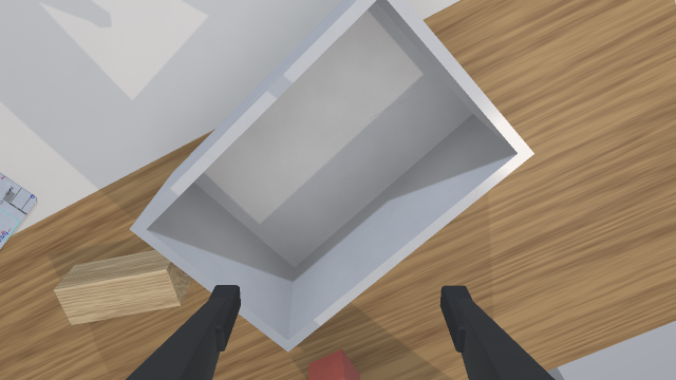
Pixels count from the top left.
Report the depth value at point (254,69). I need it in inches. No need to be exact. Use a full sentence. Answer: Along the camera's viewing axis, point (254,69) is 12 inches out.
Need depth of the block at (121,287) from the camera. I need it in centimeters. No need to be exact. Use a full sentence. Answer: From the lens, the block at (121,287) is about 32 centimeters away.
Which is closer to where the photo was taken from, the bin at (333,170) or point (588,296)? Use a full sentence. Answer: From the camera's viewpoint, the closer of the bin at (333,170) and point (588,296) is the bin at (333,170).
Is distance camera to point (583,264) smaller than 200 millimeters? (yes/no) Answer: No.
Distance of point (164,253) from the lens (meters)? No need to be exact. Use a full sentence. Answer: Point (164,253) sits 0.25 meters from the camera.
